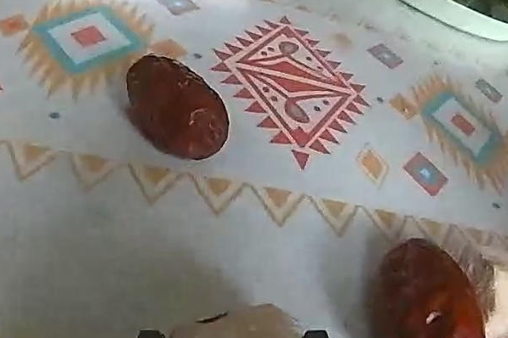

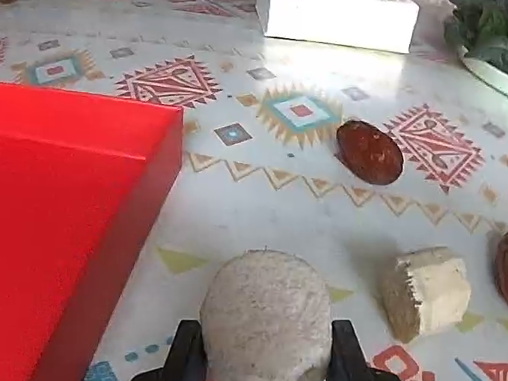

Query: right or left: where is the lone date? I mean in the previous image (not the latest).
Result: left
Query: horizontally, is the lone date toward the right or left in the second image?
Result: right
